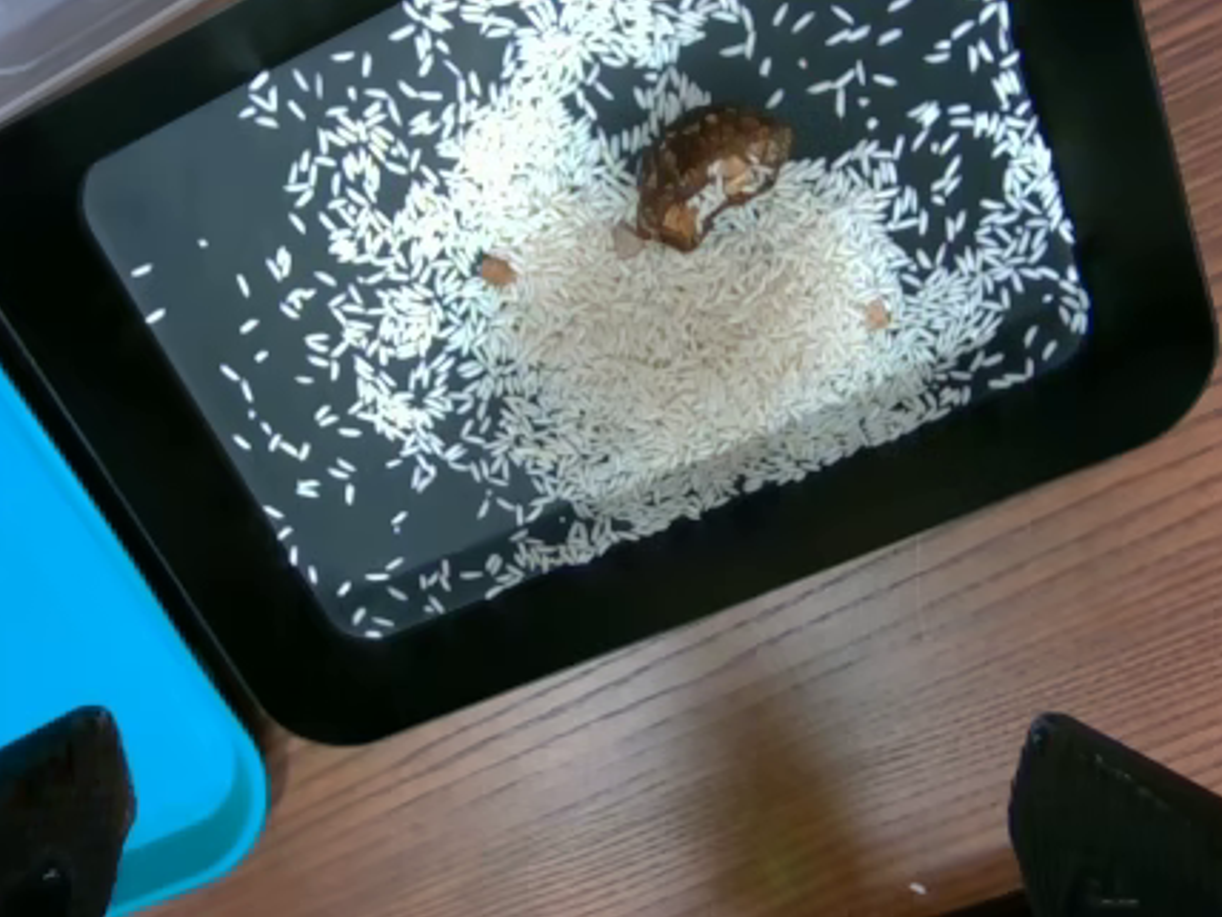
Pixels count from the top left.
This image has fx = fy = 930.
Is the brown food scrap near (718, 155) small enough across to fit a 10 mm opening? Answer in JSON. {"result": false}
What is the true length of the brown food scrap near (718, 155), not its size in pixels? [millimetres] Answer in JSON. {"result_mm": 42}
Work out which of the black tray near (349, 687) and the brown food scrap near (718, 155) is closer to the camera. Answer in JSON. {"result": "brown food scrap"}
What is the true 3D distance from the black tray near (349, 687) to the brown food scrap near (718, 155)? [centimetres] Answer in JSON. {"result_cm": 19.1}
